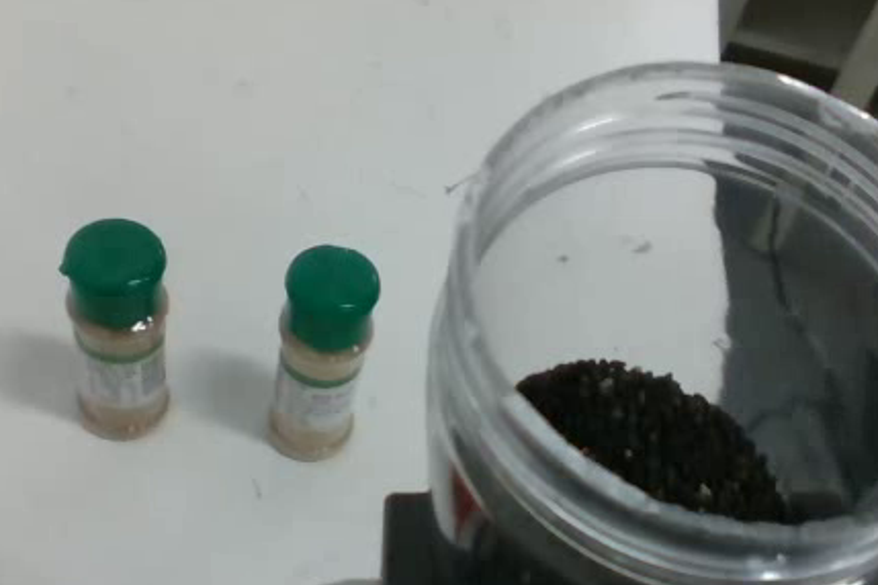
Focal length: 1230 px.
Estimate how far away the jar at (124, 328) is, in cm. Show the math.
Real span ≈ 3.3 cm
Endpoints: (75, 331), (165, 327)
Apparent span = √((165 - 75)² + (331 - 327)²) = 90 px
Distance = focal length · real span / apparent span = 1230 · 3.3 / 90 = 45.1 cm
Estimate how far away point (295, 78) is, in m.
0.660
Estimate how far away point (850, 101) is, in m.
1.256
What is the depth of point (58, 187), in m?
0.594
